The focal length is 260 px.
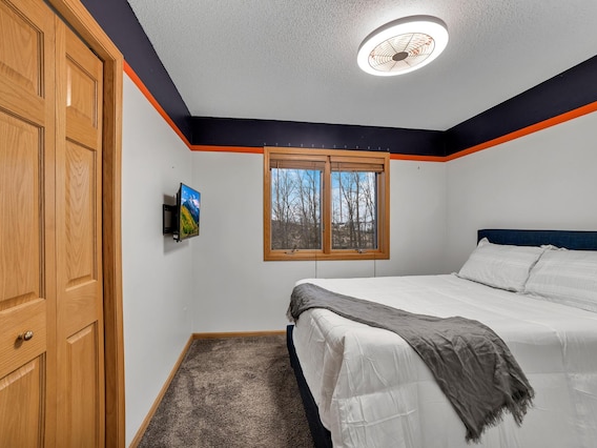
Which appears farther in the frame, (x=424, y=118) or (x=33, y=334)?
(x=424, y=118)

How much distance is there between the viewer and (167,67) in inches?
86.0

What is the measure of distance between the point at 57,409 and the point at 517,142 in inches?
158

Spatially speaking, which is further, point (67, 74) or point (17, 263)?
point (67, 74)

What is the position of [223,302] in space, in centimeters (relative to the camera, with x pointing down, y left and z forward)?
(98, 95, 322)

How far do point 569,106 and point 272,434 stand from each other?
3568mm

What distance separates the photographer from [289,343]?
246 cm

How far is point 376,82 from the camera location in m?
2.46

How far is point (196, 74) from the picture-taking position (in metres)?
2.28

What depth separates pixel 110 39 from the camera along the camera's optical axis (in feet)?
4.44

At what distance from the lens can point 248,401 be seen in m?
2.02

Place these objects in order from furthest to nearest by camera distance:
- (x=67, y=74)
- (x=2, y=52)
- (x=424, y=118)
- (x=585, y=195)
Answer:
(x=424, y=118) > (x=585, y=195) > (x=67, y=74) > (x=2, y=52)

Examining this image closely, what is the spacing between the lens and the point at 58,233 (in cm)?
101

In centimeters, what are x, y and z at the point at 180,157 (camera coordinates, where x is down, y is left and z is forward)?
(-69, 122, 263)

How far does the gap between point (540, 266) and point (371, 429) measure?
1.99 metres

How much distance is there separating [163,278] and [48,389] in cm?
120

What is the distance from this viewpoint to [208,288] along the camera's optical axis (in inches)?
126

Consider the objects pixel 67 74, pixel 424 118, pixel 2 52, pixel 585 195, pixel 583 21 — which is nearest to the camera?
pixel 2 52

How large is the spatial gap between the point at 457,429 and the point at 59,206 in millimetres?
2033

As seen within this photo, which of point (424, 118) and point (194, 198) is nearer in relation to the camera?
point (194, 198)

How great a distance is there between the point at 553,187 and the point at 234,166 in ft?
10.8

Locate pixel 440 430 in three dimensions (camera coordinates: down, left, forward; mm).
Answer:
(978, -672, 1246)

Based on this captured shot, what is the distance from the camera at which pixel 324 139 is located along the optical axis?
3447 millimetres
